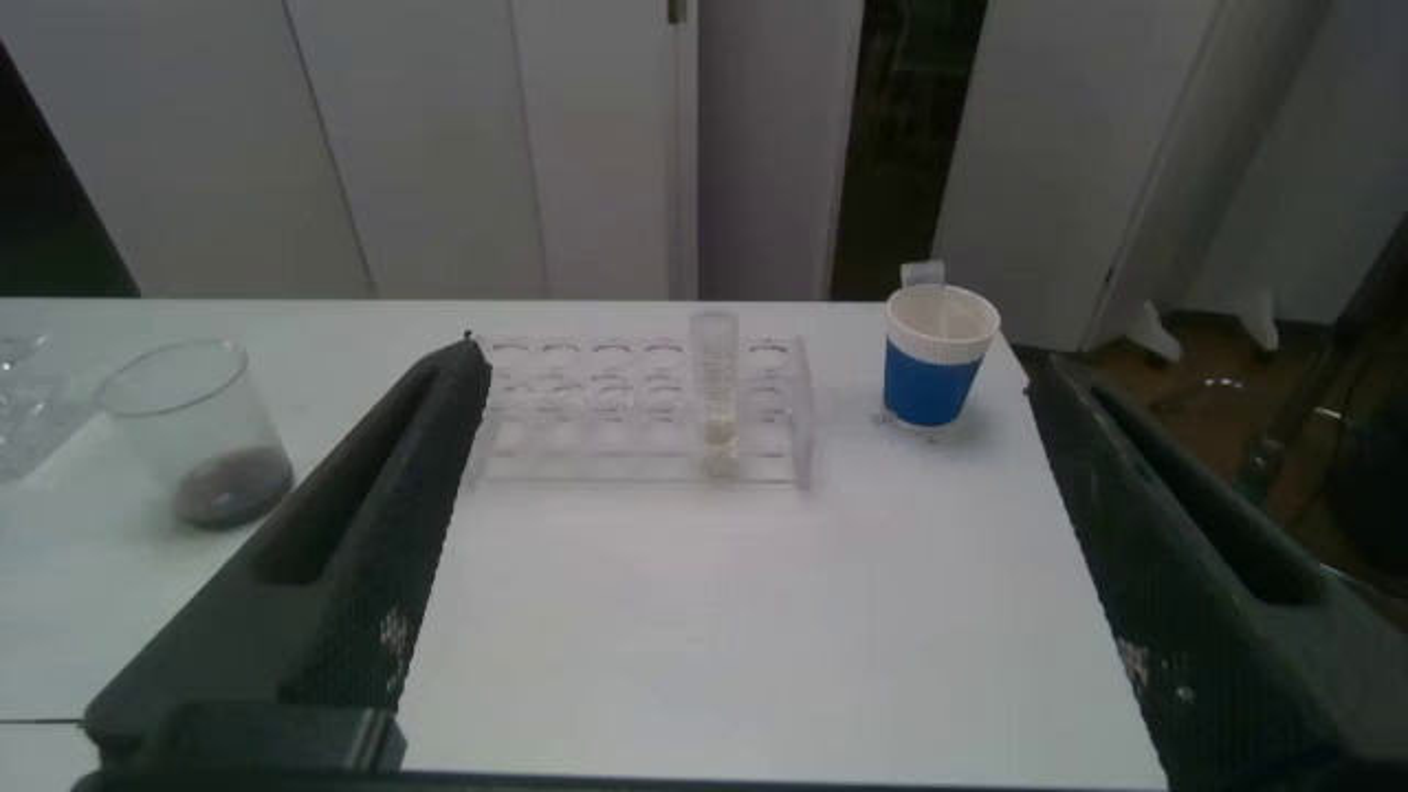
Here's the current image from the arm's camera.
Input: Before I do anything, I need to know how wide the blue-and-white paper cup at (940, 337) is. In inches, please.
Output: 2.5 inches
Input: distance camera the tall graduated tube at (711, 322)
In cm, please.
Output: 44.3 centimetres
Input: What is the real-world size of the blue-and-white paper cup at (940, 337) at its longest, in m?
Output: 0.101 metres
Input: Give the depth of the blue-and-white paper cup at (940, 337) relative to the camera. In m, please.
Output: 0.523 metres
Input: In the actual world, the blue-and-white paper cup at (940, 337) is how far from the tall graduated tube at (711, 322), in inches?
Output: 7.4 inches
